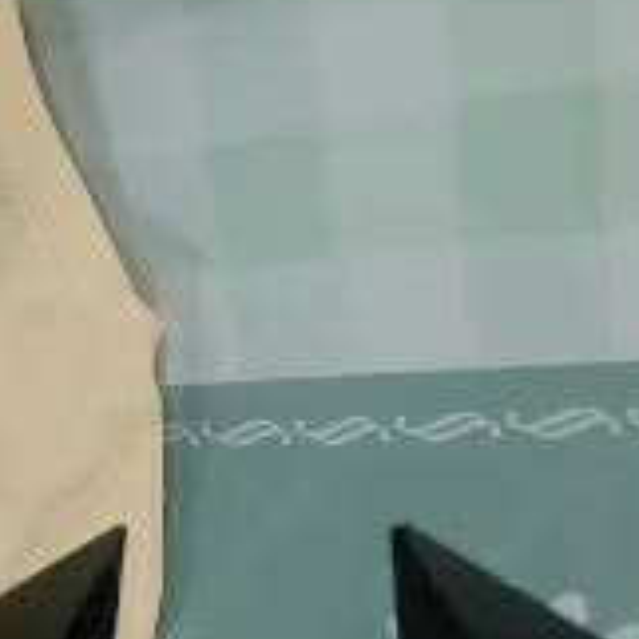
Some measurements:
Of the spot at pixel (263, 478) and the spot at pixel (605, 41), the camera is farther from the spot at pixel (263, 478).
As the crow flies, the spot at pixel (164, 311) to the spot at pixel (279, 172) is seven centimetres.
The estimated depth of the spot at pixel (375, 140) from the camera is twenty-nine centimetres.
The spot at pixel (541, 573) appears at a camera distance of thirty-one centimetres.
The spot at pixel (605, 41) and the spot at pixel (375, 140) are seven centimetres apart.
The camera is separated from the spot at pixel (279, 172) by thirty centimetres.
